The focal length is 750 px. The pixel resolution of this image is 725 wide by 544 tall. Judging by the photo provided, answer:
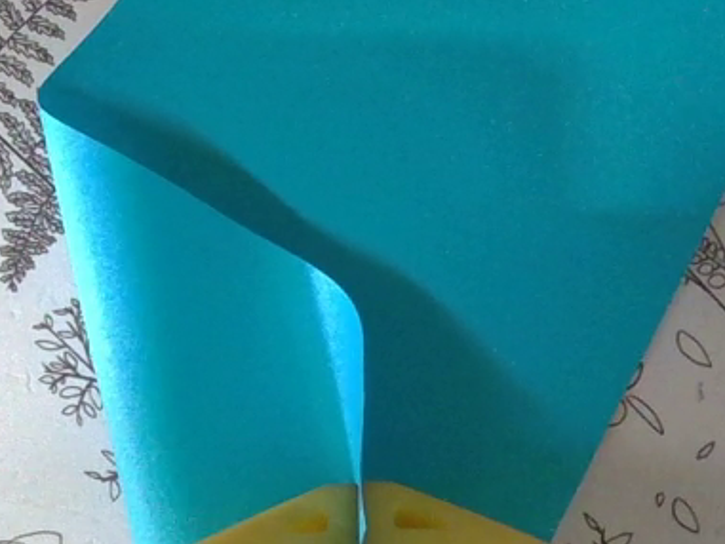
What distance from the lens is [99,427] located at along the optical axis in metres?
0.108

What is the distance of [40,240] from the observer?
0.369 ft

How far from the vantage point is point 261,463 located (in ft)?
0.333

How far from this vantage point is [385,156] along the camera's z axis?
0.111 m

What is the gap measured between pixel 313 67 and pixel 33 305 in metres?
0.056

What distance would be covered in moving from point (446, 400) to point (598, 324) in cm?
2.5

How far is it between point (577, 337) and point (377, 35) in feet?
0.179

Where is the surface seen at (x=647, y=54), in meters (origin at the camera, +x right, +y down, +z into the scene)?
(0.044, -0.034, 0.114)

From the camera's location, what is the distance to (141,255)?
0.349ft

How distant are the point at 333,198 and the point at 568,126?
0.122 ft

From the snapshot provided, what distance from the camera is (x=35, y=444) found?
0.108 meters

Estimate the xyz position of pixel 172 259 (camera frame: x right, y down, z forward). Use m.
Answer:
(-0.027, -0.002, 0.106)

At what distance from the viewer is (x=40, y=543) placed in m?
0.106

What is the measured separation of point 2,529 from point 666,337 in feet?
0.329

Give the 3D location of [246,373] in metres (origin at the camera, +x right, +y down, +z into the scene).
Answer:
(-0.016, 0.014, 0.103)

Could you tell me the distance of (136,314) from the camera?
10.6 centimetres

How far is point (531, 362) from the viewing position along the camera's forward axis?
108mm
